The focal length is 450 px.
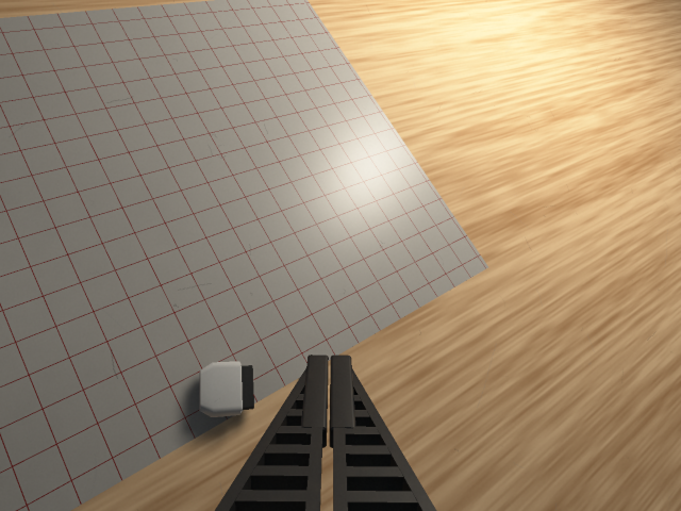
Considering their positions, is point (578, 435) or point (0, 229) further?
point (578, 435)

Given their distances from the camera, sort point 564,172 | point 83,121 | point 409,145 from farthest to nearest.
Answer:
point 564,172 > point 409,145 > point 83,121

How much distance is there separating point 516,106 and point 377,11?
16.4 cm

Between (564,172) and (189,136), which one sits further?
(564,172)

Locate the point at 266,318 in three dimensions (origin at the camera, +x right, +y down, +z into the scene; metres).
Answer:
(-0.044, 0.038, 0.269)

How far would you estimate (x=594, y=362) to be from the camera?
34.3 centimetres

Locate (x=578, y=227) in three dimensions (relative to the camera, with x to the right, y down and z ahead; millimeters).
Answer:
(211, -25, 403)

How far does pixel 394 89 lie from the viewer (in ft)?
1.30

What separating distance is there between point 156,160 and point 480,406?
0.26m

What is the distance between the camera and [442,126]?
39.7 cm

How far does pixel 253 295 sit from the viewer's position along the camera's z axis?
0.894 feet

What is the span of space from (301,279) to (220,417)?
94 mm

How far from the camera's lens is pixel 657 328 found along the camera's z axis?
38.3 cm

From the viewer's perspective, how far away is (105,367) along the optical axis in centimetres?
23.0

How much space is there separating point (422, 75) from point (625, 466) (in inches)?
13.77

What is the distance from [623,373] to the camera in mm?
349

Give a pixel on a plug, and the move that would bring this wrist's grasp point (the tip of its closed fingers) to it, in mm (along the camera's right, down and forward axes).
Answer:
[226, 389], offset (-55, 30, 69)

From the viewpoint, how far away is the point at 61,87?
28.6cm
